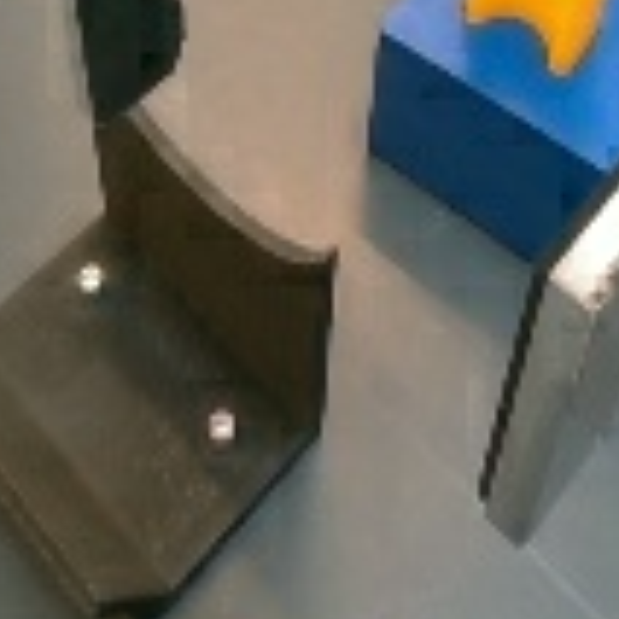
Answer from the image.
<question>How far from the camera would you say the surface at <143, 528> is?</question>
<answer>31.2 cm</answer>
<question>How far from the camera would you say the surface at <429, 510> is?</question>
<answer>33.0 cm</answer>
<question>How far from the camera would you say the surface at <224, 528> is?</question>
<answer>31.4 cm</answer>
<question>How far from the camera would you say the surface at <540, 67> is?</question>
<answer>37.6 cm</answer>
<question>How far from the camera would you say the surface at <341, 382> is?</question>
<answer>35.6 cm</answer>
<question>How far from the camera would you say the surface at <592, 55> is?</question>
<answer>38.1 cm</answer>
